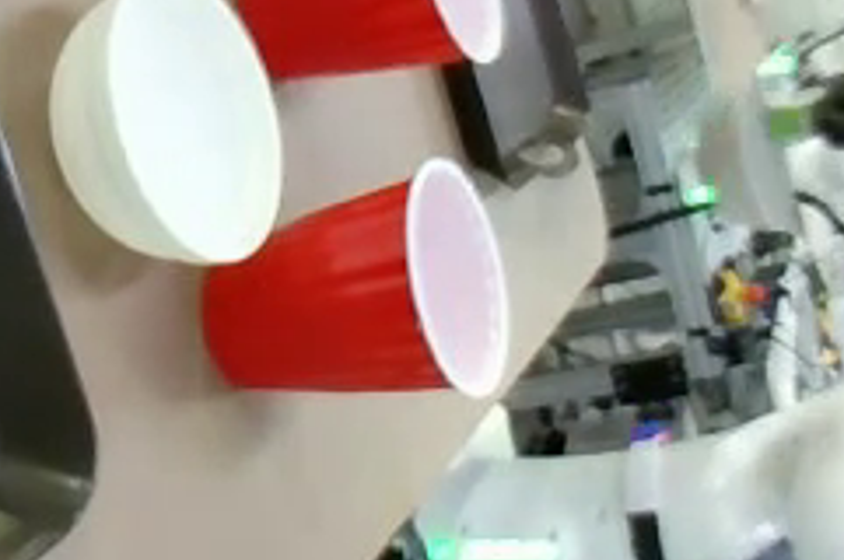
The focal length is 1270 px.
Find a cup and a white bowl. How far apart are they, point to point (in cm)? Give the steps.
Cup: pixel (383, 292), depth ≈ 47.8 cm
White bowl: pixel (162, 113), depth ≈ 46.5 cm
Gap across the image ≈ 10.6 cm
Depth gap = 47.8 - 46.5 = 1.3 cm
Distance = sqrt(gap across the image^2 + depth gap^2) = sqrt(10.6^2 + 1.3^2) = 10.7 cm
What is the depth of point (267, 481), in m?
0.551
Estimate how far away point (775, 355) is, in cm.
259.1
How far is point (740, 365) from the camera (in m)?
2.589
